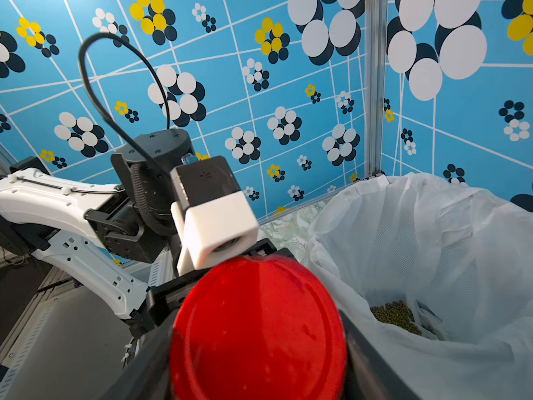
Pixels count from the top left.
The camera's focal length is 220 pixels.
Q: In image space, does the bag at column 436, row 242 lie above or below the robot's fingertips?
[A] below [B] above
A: [B] above
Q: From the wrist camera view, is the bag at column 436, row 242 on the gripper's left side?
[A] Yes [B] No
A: [B] No
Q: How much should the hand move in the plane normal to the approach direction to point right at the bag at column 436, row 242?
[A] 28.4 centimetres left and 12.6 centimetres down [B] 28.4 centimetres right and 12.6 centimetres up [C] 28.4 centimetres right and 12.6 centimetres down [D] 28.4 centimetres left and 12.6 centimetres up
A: [C] 28.4 centimetres right and 12.6 centimetres down
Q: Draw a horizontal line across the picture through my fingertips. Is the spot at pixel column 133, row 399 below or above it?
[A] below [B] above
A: [A] below
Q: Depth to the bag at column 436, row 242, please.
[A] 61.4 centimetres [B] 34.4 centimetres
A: [B] 34.4 centimetres
